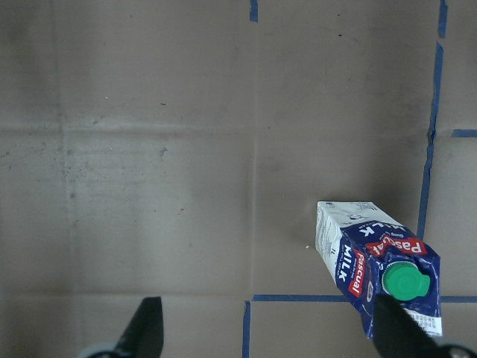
Input: Where does the green cap sit laterally compared with the fingertips? Report lengths in millimetres. No need to be exact.
Output: right by 123
Input: tcp to the green cap along the approach axis, how far
Report lengths in millimetres. No need to be exact. Just the number.
Output: 122
